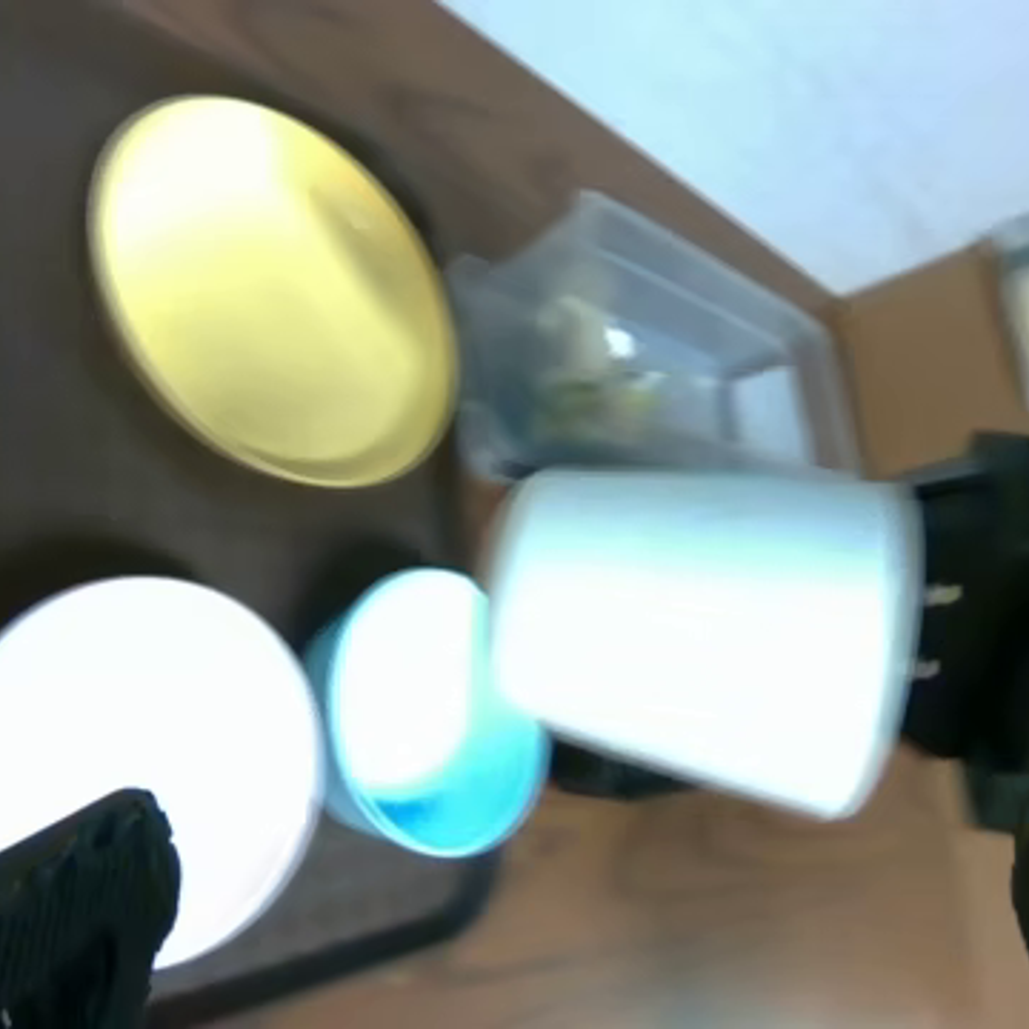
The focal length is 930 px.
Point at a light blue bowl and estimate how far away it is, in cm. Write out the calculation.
Position in the image: (455, 813)
Edges: (408, 573), (448, 856)
Size in pixels = √((448 − 408)² + (856 − 573)²) = 286 px
Physical size ≈ 12.1 cm
Depth = focal length × physical size ÷ size in pixels = 930 × 12.1 ÷ 286 = 39.3 cm
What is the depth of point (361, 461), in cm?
44.1
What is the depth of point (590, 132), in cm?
72.6
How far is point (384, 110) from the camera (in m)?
0.535
